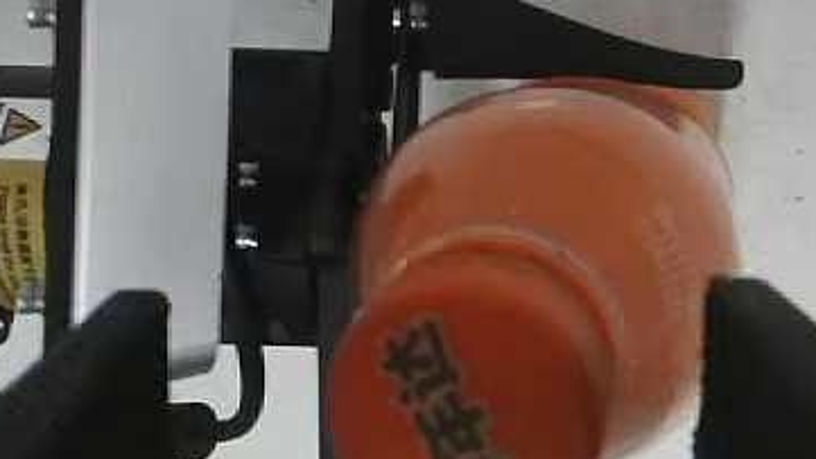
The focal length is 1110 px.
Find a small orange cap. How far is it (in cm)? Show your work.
Location: (471, 369)
Opposite edges: (328, 390), (603, 412)
Size in pixels = √((603 − 328)² + (412 − 390)²) = 276 px
Physical size ≈ 2.7 cm
Distance = focal length × physical size / size in pixels = 1110 × 2.7 / 276 = 10.9 cm
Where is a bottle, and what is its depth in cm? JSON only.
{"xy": [545, 234], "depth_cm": 13.3}
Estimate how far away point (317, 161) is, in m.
0.22
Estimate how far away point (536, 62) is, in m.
0.23
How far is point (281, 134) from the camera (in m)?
0.22
